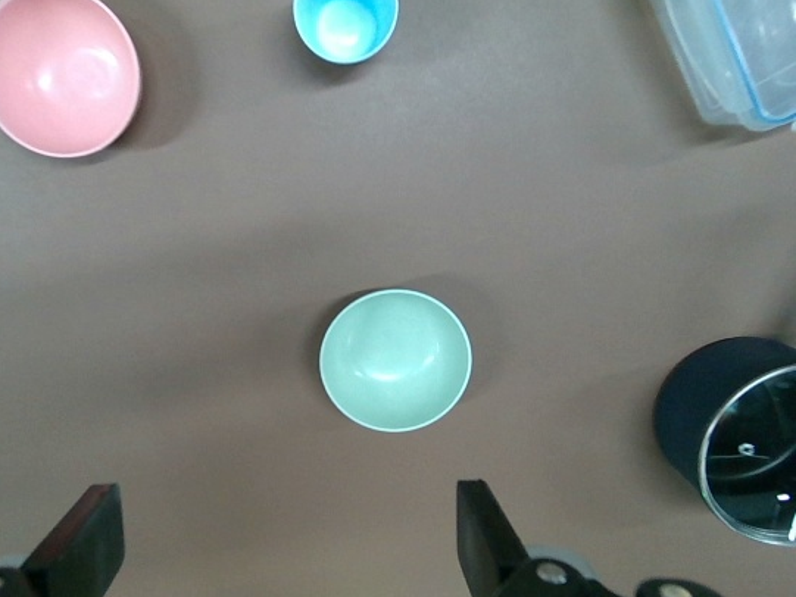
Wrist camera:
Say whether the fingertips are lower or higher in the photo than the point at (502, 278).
lower
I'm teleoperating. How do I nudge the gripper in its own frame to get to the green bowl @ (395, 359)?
3.1 inches to the right, 2.4 inches down, 15.3 inches forward
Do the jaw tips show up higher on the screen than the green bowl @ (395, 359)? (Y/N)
N
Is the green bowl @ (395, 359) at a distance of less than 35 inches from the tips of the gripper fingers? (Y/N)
Y
